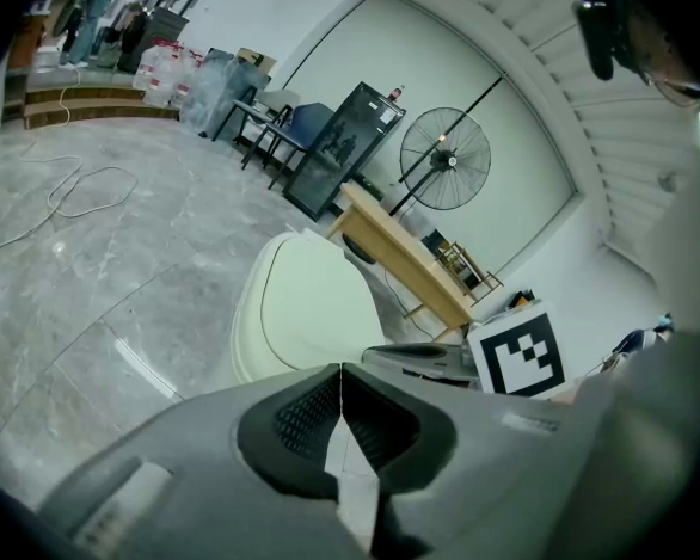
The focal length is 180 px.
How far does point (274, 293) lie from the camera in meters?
0.198

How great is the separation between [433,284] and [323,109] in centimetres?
172.4

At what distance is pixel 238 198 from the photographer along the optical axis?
0.911 m

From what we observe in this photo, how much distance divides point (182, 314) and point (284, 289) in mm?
444

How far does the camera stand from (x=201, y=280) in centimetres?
49.5

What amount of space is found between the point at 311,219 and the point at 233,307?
3.438 feet

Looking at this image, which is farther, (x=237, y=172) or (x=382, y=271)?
(x=382, y=271)

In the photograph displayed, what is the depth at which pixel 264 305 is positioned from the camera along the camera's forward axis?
17.9cm

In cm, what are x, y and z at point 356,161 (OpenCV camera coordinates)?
(5.3, -83.4, 113.0)

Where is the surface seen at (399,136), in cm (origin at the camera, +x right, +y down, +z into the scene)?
(52.7, -147.4, 153.2)

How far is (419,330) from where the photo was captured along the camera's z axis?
1.438m

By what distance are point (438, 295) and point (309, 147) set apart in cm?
128.7

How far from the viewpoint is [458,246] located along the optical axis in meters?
1.773

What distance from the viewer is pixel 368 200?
0.965m

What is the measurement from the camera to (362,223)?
2.208 feet

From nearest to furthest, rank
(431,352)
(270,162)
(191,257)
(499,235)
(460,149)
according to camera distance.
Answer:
1. (431,352)
2. (191,257)
3. (460,149)
4. (270,162)
5. (499,235)

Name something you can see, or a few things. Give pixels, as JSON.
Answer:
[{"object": "bin", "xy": [305, 311]}]

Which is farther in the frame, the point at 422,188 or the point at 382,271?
the point at 382,271
